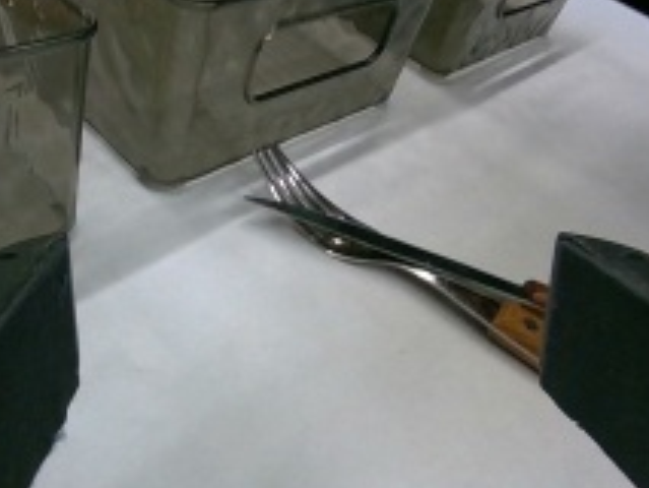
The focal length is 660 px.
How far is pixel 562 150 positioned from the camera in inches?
13.93

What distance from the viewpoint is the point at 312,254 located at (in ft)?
0.800

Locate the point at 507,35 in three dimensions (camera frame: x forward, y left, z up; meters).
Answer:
(0.399, -0.107, 0.123)

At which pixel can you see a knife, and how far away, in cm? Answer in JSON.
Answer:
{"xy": [455, 269], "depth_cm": 24.7}

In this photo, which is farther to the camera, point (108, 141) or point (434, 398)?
point (108, 141)

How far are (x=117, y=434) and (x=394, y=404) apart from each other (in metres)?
0.084

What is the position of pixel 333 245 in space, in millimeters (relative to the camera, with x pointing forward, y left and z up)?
(247, -3, -1)

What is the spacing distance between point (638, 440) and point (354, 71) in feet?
0.739

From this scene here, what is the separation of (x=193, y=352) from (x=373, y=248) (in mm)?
80

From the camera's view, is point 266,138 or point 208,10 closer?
point 208,10

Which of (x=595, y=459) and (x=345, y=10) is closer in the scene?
(x=595, y=459)

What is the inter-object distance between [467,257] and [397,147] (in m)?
0.069

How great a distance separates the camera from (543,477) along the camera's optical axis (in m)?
0.206

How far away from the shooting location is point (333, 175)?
28.1 cm

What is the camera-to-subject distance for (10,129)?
16.4cm

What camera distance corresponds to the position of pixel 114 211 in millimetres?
229

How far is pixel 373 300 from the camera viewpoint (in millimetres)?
237

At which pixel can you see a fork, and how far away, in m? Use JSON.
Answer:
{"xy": [297, 184], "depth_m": 0.265}

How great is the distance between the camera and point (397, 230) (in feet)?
0.881
